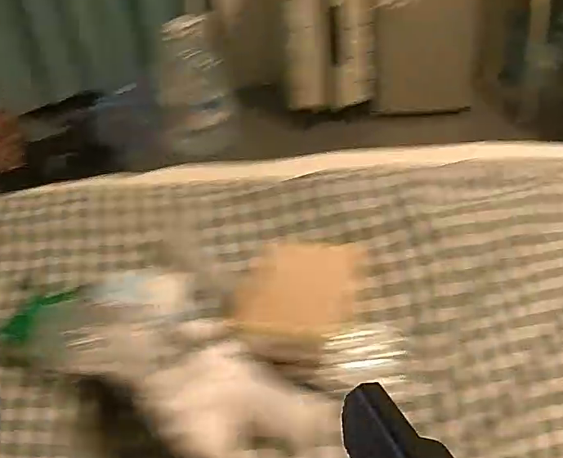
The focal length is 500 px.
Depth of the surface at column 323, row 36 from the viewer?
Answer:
The depth is 60.9 inches.
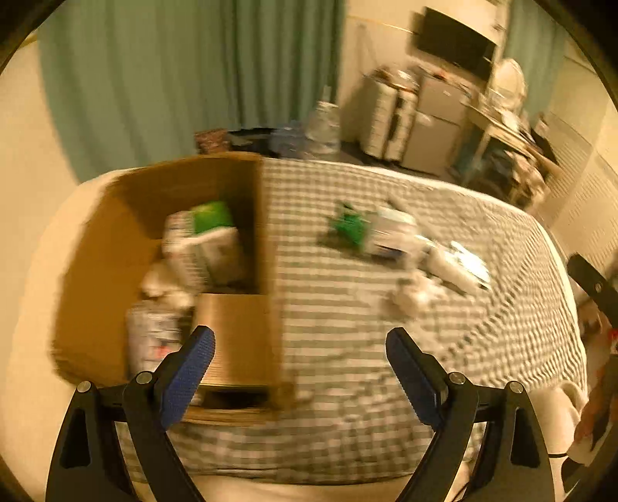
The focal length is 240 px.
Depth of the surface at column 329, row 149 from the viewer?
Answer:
The depth is 56.2 inches.
